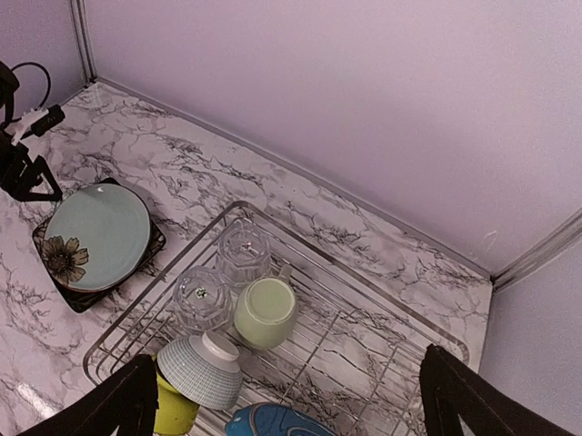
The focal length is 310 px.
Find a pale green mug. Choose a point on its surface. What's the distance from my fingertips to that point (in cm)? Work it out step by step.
Where the fingertips would meet: at (290, 371), depth ≈ 9.4 cm
Pale green mug: at (265, 313), depth ≈ 32.9 cm
Ahead = object depth - fingertip depth = 32.9 - 9.4 = 23.5 cm
Right of the fingertips ≈ -2.2 cm
Down from the fingertips ≈ 5.5 cm
Total distance = √(ahead² + right² + down²) = √(23.5² + (-2.2)² + 5.5²) = 24.2 cm
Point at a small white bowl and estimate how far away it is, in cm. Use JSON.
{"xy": [198, 365], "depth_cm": 29.8}
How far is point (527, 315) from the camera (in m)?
0.440
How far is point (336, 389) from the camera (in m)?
0.407
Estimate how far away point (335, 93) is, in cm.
49.3
